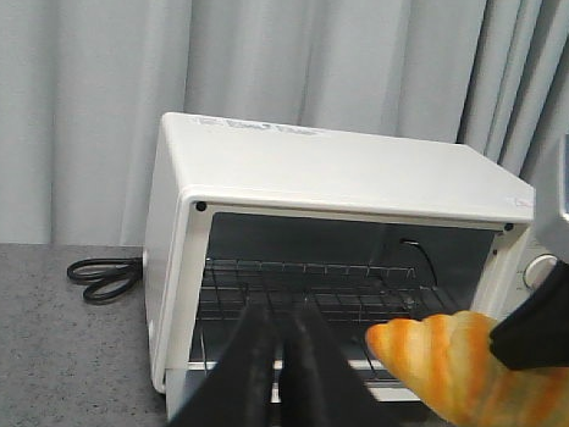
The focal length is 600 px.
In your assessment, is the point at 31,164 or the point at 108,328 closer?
the point at 108,328

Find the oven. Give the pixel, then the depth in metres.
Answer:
(307, 161), 0.534 metres

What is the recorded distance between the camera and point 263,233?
67.3 cm

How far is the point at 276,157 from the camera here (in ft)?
1.74

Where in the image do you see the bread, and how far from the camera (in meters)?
(482, 375), 0.352 meters

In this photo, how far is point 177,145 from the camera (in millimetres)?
510

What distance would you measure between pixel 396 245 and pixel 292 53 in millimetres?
264

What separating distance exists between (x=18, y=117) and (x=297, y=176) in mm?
340

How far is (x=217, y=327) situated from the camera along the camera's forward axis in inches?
22.78

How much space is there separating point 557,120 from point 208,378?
89.4 centimetres

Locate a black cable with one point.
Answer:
[105,276]

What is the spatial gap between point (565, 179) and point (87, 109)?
1.775 ft

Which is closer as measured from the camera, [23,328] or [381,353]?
[381,353]

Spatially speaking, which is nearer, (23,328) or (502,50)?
(23,328)

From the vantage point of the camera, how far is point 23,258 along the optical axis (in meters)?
0.68

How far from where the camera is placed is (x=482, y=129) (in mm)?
844

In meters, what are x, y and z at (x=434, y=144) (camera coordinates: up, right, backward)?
(0.079, 0.170, -0.682)

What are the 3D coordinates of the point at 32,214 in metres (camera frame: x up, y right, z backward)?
(0.000, -0.290, -0.697)

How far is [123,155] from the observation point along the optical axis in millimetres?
704

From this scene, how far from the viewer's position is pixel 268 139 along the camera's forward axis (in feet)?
1.88
